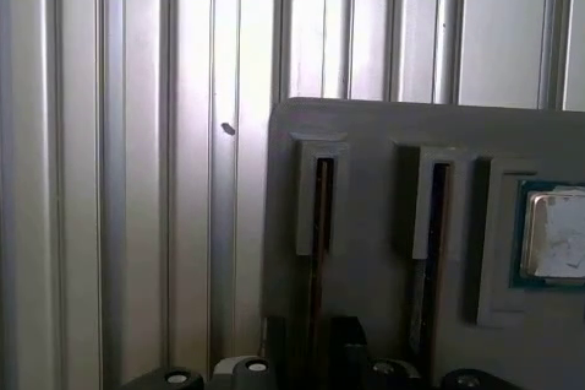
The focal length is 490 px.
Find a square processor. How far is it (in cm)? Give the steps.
Location: (567, 234)
Opposite edges: (564, 287), (572, 184)
Apparent span = √((572 − 564)² + (287 − 184)²) = 103 px
Actual span ≈ 3.5 cm
Depth = focal length × actual span ÷ apparent span = 490 × 3.5 ÷ 103 = 16.7 cm
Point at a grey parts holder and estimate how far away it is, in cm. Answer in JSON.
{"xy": [417, 242], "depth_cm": 15.2}
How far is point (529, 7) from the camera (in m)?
0.170
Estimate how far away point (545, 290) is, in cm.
17.3
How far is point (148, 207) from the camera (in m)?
0.172
